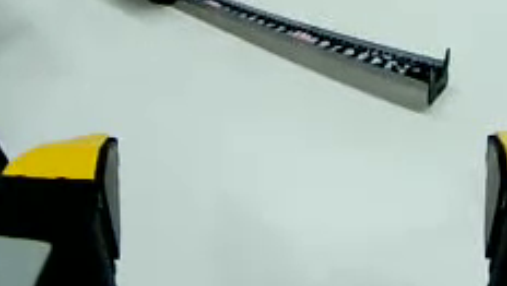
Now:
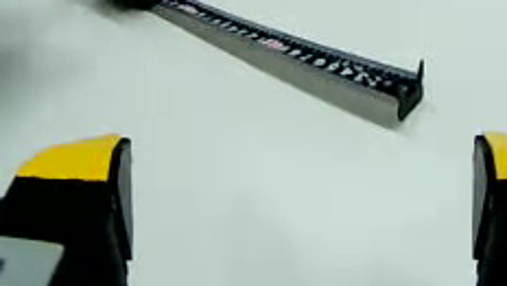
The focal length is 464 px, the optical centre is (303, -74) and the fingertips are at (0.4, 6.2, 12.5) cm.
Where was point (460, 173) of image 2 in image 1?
[474, 170]
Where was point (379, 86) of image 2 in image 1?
[408, 73]
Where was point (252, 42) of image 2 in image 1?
[280, 35]
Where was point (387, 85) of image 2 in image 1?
[416, 71]
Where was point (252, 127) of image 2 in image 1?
[285, 114]
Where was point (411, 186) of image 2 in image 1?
[435, 173]
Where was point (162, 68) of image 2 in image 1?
[187, 60]
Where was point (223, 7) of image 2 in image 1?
[246, 2]
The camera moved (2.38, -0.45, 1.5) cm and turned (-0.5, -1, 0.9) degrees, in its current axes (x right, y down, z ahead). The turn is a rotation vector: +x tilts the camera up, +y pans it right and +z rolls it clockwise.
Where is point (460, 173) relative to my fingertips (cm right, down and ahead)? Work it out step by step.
In image 1: (474, 170)
Lens distortion: too large to triangulate
Estimated depth ~ 17.6 cm
Right of the camera ~ 6.9 cm
Down from the camera ~ 10.9 cm
From the fingertips = (right, down, depth) - fingertips = (6.9, 10.9, 17.6) - (0.4, 6.2, 12.5) = (6.5, 4.7, 5.1) cm
Between the fingers? no
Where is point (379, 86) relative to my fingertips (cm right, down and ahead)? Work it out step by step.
In image 1: (408, 73)
Lens distortion: small
Corrected for the turn = (408, 73) rotated by (0.5, 1, -0.9) degrees = (419, 67)
Disparity in x = 419 - 379 = 40 px
Pixels from centre = 419 - 303 = 116 px
Depth = (focal length * move right - pixels from centre * move ahead) / disparity = (464 * 2.38 - 116 * 1.5) / 40 = (1104.32 - 174) / 40 = 930.32 / 40 = 23.3 cm
Right of the camera ~ 3.9 cm
Down from the camera ~ 8.5 cm
From the fingertips = (right, down, depth) - fingertips = (3.9, 8.5, 23.3) - (0.4, 6.2, 12.5) = (3.5, 2.3, 10.8) cm
Between the fingers? no
